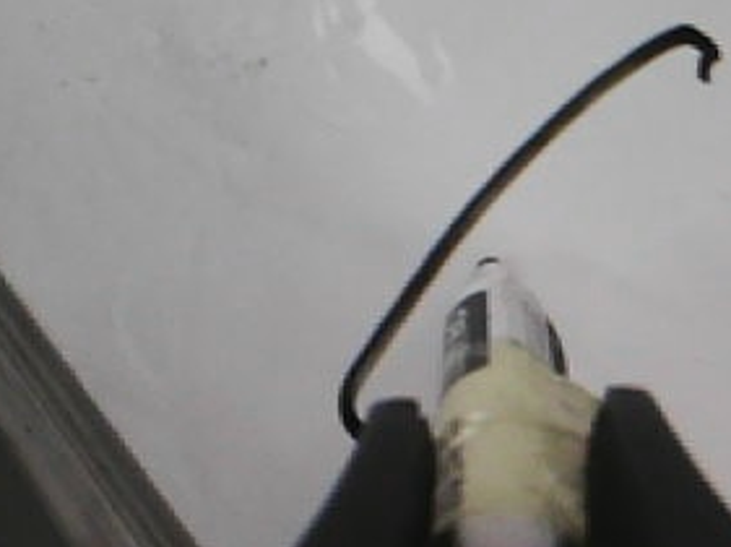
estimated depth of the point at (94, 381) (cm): 24.7
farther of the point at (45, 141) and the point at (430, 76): point at (45, 141)
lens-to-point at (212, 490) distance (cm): 23.2
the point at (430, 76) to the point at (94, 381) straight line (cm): 8.6
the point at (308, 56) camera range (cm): 22.8
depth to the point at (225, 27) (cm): 23.8
